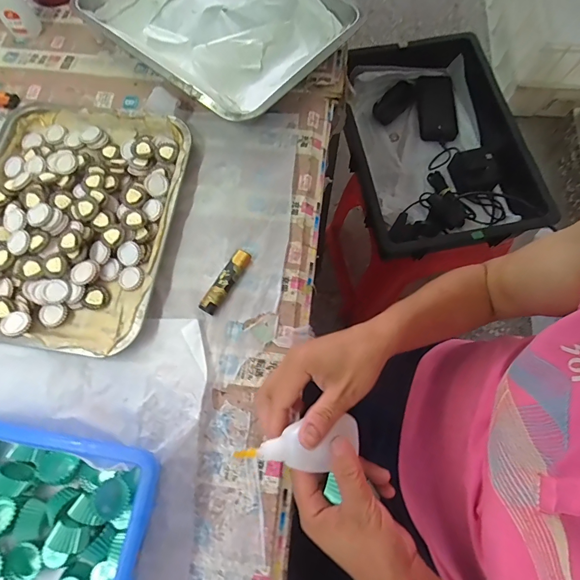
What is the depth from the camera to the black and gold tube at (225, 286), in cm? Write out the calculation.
Opposite edges: (247, 251), (204, 312)
Real span parallel to the image plane ≈ 8.3 cm
Span in the image = sqrt((247 - 204)^2 + (312 - 251)^2) = 75 px
Focal length ≈ 380 px
Distance from the camera = focal length * real span / span in the image = 380 * 8.3 / 75 = 42.1 cm
